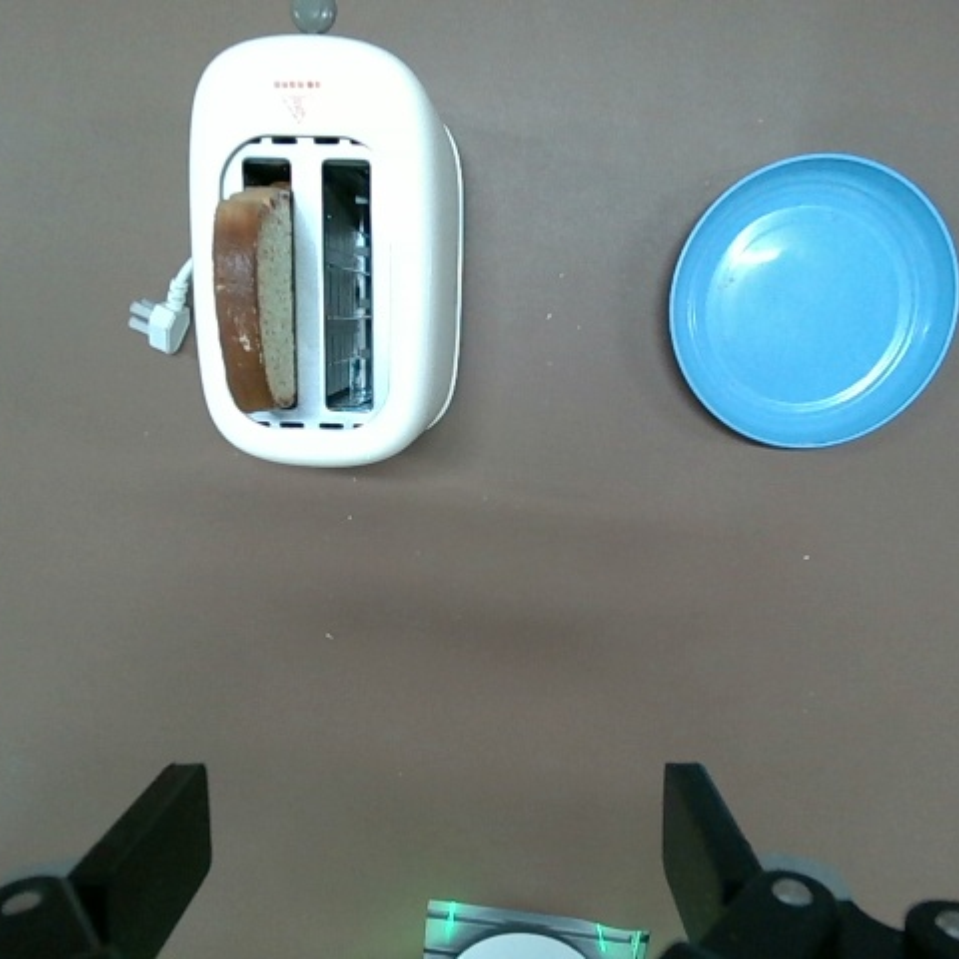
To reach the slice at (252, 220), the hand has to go left.
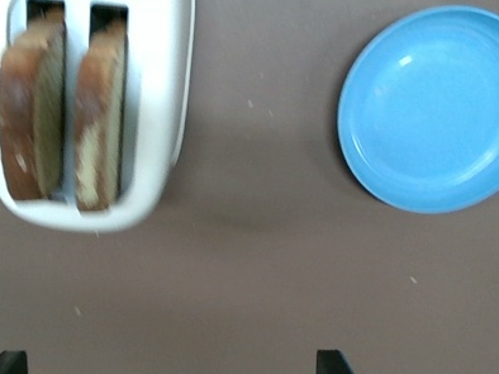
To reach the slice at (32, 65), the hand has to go left.
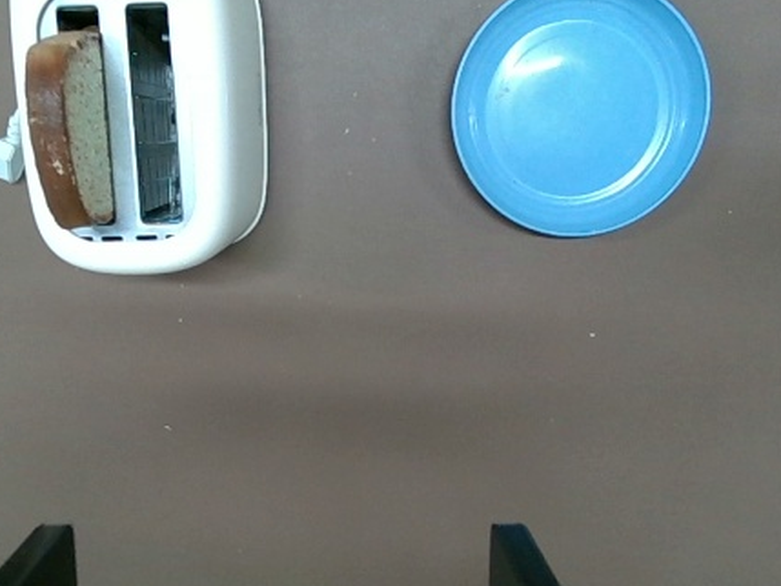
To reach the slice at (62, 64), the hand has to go left.
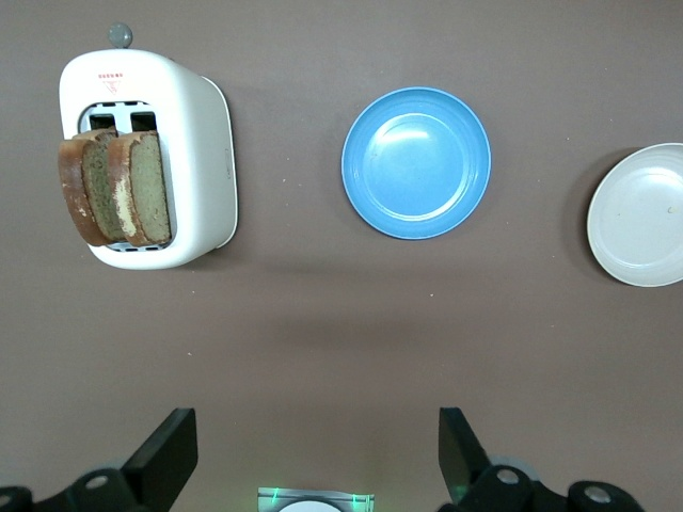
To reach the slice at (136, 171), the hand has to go left.
